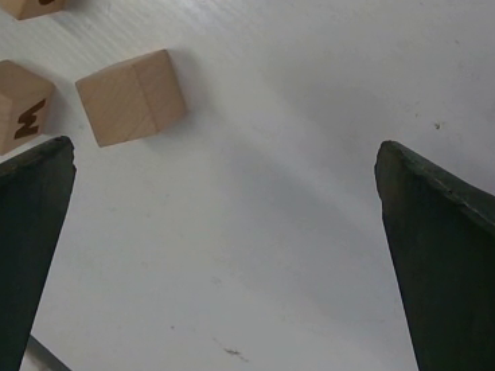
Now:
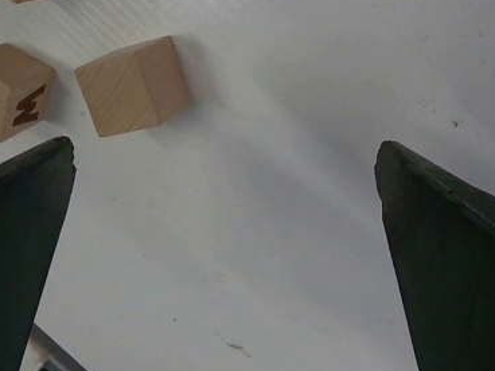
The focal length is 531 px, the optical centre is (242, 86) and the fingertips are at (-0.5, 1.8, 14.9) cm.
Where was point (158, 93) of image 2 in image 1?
[155, 103]
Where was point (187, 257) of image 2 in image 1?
[185, 263]
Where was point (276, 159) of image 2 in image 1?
[271, 164]
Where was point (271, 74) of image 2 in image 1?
[263, 83]
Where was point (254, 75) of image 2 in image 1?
[247, 85]
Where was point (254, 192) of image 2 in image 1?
[251, 197]
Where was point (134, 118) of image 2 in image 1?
[132, 128]
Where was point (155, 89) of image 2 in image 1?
[152, 99]
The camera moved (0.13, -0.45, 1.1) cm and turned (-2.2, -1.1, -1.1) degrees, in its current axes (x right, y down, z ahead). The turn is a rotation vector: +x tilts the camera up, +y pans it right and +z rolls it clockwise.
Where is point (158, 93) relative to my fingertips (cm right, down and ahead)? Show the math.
Match in image 1: (155, 103)
Lens distortion: small
With the camera's turn undone = (155, 103) rotated by (2.2, 1.1, 1.1) degrees = (165, 81)
Parallax in y = 81 - 93 = -12 px
Pixels from centre = 81 - 86 = -5 px
Depth = (focal length * move down - pixels from centre * move ahead) / parallax = (531 * (-0.45) - (-5) * 1.1) / (-12) = (-238.95 - (-5.5)) / (-12) = -233.45 / (-12) = 19.5 cm
Right of the camera = (x - centre x) * depth / focal length = (158 - 242) * 19.5 / 531 = -3.1 cm
Down from the camera = (y - centre y) * depth / focal length = (93 - 86) * 19.5 / 531 = 0.3 cm
Offset = (right, down, depth) - fingertips = (-3.1, 0.3, 19.5) - (-0.5, 1.8, 14.9) = (-2.6, -1.5, 4.6) cm
Between the fingers? no
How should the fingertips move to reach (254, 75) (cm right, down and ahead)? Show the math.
Match in image 1: (247, 85)
Lens distortion: small
With the camera's turn undone = (247, 85) rotated by (2.2, 1.1, 1.1) degrees = (257, 65)
Parallax in y = 65 - 75 = -10 px
Pixels from centre = 65 - 86 = -21 px
Depth = (focal length * move down - pixels from centre * move ahead) / parallax = (531 * (-0.45) - (-21) * 1.1) / (-10) = (-238.95 - (-23.1)) / (-10) = -215.85 / (-10) = 21.6 cm
Right of the camera = (x - centre x) * depth / focal length = (254 - 242) * 21.6 / 531 = 0.5 cm
Down from the camera = (y - centre y) * depth / focal length = (75 - 86) * 21.6 / 531 = -0.4 cm
Offset = (right, down, depth) - fingertips = (0.5, -0.4, 21.6) - (-0.5, 1.8, 14.9) = (1.0, -2.2, 6.7) cm
Between the fingers? no
